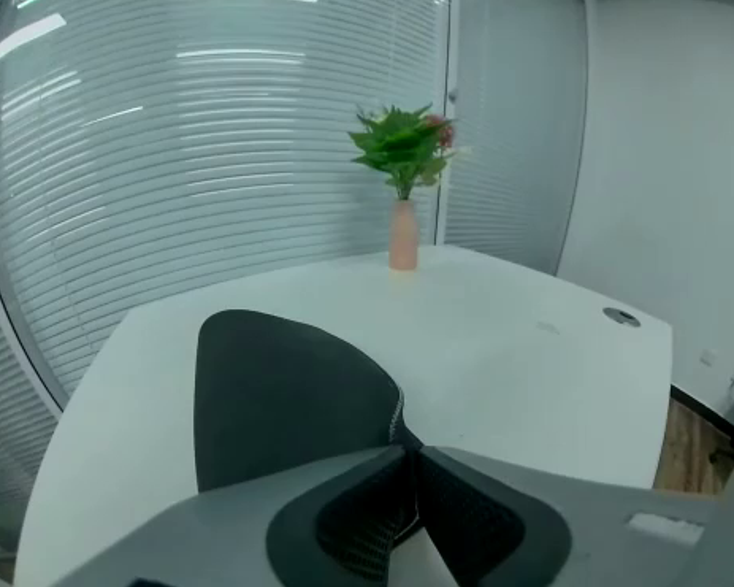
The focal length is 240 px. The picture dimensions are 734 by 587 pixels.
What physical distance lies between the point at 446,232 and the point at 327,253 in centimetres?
38.7

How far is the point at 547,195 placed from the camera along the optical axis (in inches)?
37.27

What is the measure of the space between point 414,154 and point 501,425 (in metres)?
0.385

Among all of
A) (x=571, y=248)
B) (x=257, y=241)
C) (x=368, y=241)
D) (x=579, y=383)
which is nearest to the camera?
(x=579, y=383)

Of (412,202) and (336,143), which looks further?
(336,143)

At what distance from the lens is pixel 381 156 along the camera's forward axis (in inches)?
13.97

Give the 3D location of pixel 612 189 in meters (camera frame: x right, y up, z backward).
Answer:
(1.380, 0.673, -0.913)

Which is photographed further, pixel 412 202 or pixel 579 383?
pixel 412 202

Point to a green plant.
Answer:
[401,234]

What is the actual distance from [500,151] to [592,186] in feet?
2.982

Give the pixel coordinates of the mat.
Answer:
(282, 394)

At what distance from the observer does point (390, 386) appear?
0.189 meters

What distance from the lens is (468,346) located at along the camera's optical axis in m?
0.235

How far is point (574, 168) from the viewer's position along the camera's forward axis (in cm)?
100.1

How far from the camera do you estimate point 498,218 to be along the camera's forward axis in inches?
32.64

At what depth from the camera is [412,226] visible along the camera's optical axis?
45.3 centimetres

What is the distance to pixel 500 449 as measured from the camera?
125mm

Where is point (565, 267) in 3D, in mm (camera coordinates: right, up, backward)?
(1288, 210, -1254)

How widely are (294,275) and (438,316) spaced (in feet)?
1.019
